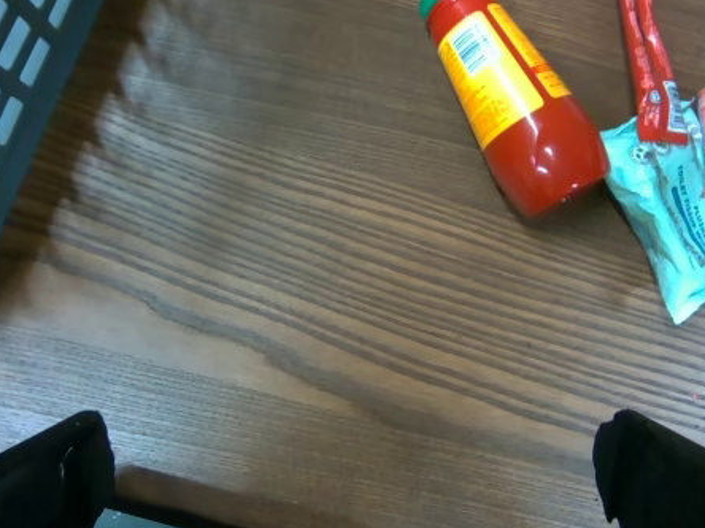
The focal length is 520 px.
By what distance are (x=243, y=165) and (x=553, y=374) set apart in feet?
0.795

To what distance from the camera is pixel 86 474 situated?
0.089 metres

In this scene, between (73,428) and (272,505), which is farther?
(272,505)

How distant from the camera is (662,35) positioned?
0.346 meters

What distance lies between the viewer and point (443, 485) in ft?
1.068

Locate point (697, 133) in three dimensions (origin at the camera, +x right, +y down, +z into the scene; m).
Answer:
(0.212, -0.080, 0.309)

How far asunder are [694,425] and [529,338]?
0.400 ft

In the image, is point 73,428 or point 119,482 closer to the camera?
point 73,428

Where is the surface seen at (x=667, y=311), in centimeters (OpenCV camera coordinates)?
(20.7, 3.1, 33.3)

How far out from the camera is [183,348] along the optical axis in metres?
0.329

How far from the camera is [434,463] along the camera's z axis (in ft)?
1.071

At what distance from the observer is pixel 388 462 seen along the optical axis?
0.326 m

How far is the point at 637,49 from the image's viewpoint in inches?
12.60

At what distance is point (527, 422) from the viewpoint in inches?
12.92

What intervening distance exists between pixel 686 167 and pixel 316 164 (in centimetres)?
22.8

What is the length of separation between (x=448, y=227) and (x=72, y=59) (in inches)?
10.51

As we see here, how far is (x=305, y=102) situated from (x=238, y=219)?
8.9cm

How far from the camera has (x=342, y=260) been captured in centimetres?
33.3

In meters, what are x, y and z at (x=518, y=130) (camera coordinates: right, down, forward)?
(0.092, -0.074, 0.282)

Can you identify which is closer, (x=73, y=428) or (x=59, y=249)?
(x=73, y=428)

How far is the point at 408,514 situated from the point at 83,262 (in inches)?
10.32
